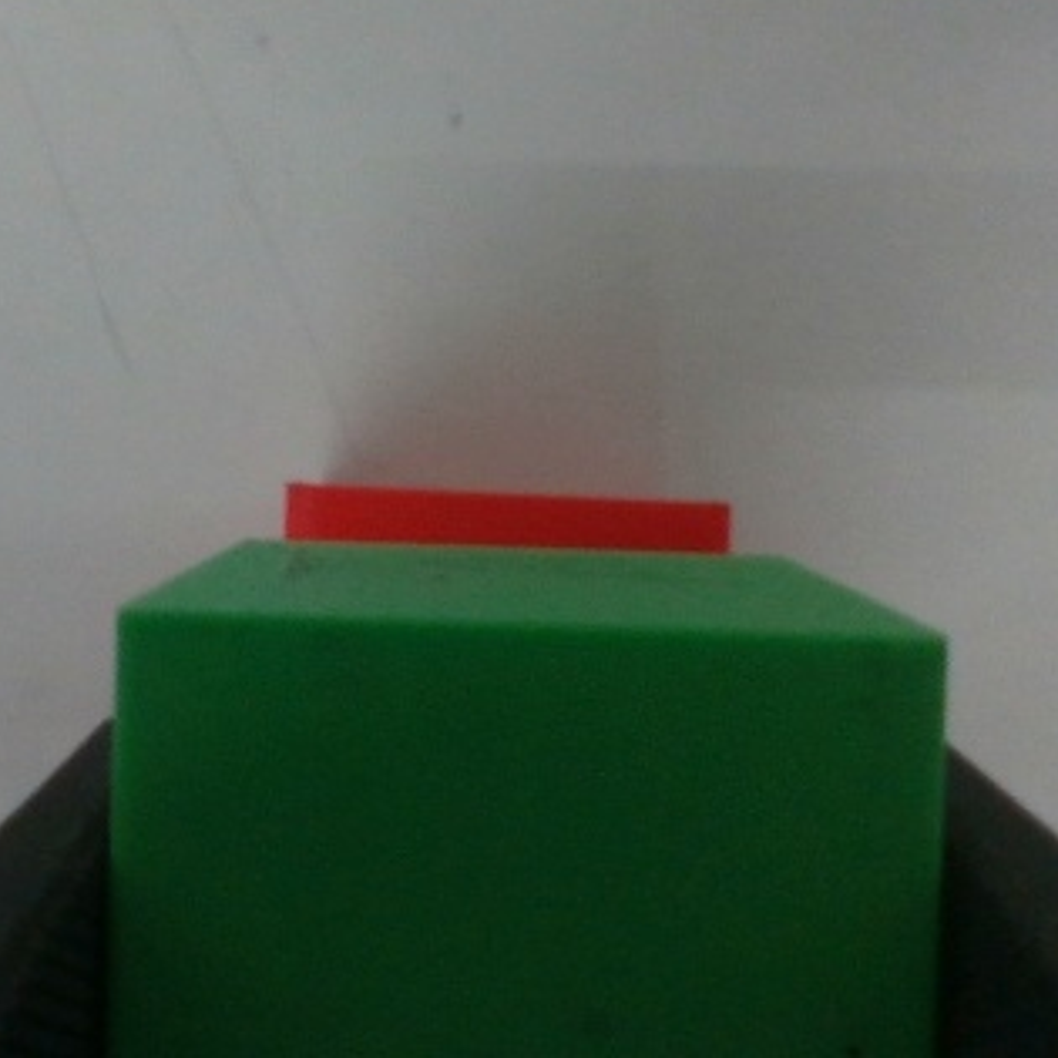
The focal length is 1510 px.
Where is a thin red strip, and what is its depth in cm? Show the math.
Position in the image: (508, 518)
Opposite edges: (284, 511), (731, 530)
Size in pixels = √((731 − 284)² + (530 − 511)²) = 447 px
Physical size ≈ 6.0 cm
Depth = focal length × physical size / size in pixels = 1510 × 6.0 / 447 = 20.3 cm
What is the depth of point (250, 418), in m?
0.209
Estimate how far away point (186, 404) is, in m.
0.209
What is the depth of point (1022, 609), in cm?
21.0
